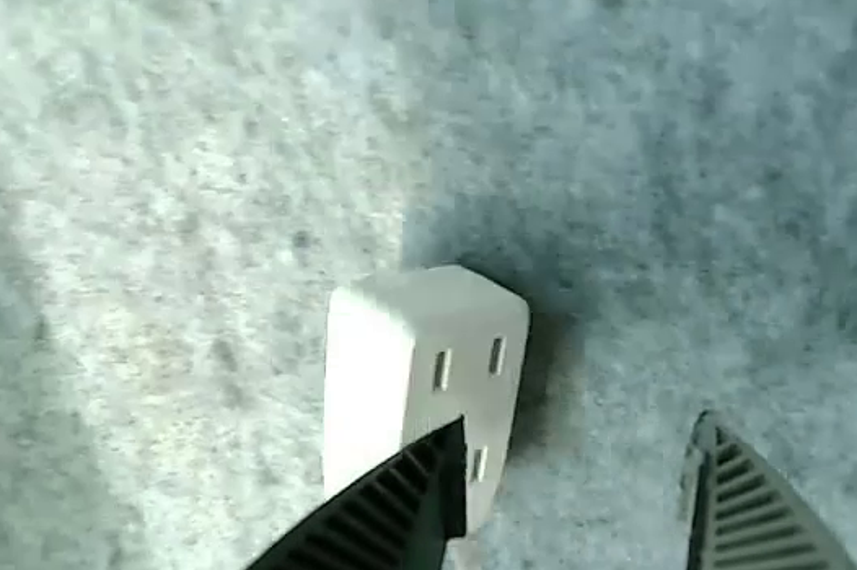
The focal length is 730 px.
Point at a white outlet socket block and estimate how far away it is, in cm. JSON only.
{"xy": [414, 377], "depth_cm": 11.6}
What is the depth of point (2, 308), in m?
0.14
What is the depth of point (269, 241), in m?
0.14
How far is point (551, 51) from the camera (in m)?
0.12
